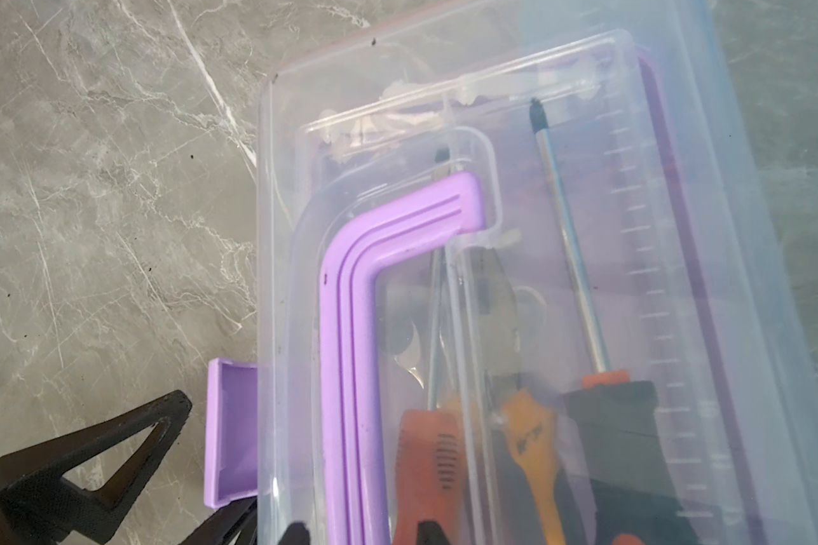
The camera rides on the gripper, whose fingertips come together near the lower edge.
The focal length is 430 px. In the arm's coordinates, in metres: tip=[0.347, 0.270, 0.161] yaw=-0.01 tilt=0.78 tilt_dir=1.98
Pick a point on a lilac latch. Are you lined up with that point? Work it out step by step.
Lilac latch: at (232, 439)
Where the gripper would land if lowered straight down: (392, 516)
Gap right in the picture ~ -0.073 m
Gap up in the picture ~ 0.016 m
Picture right, in the arm's axes = (cos(yaw), sin(yaw)) = (cos(-0.01), sin(-0.01)) = (1.000, -0.010)
Picture up, in the arm's axes = (-sin(yaw), cos(yaw)) = (0.010, 1.000)
Move = gap right * picture right + gap up * picture up = -0.073 * (1.000, -0.010) + 0.016 * (0.010, 1.000) = (-0.073, 0.017) m
Goal = tip + move = (0.347, 0.270) + (-0.073, 0.017) = (0.274, 0.287) m
Distance to move = sqrt((-0.073)**2 + 0.017**2) = 0.075 m
Lined up (within 0.02 m)? 0.075 >= 0.02, so no
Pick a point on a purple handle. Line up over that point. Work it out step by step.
Purple handle: at (346, 326)
Where the gripper would land if lowered straight down: (392, 516)
Gap right in the picture ~ -0.012 m
Gap up in the picture ~ 0.050 m
Picture right, in the arm's axes = (cos(yaw), sin(yaw)) = (cos(-0.01), sin(-0.01)) = (1.000, -0.010)
Picture up, in the arm's axes = (-sin(yaw), cos(yaw)) = (0.010, 1.000)
Move = gap right * picture right + gap up * picture up = -0.012 * (1.000, -0.010) + 0.050 * (0.010, 1.000) = (-0.011, 0.050) m
Goal = tip + move = (0.347, 0.270) + (-0.011, 0.050) = (0.336, 0.320) m
Distance to move = sqrt((-0.011)**2 + 0.050**2) = 0.051 m
Already lined up (within 0.02 m)? 0.051 >= 0.02, so no
